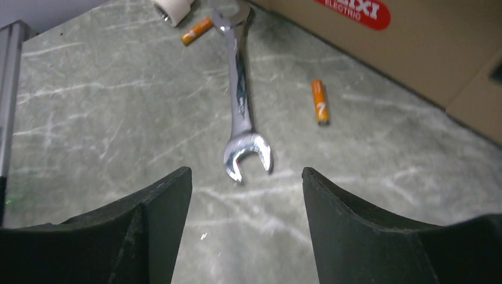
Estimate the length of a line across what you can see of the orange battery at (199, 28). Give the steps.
Physical size ≈ 4.2 cm
Edges: (183, 41), (211, 20)
Apparent size = √((211 − 183)² + (41 − 20)²) = 35 px
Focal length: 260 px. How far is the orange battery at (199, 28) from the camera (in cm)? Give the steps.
Depth = focal length × physical size ÷ apparent size = 260 × 4.2 ÷ 35 = 31.2 cm
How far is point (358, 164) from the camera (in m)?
0.209
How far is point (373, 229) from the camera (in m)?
0.060
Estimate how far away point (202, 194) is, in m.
0.229
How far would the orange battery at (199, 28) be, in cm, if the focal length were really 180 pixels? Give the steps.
Depth = focal length × physical size ÷ apparent size = 180 × 4.2 ÷ 35 = 21.6 cm
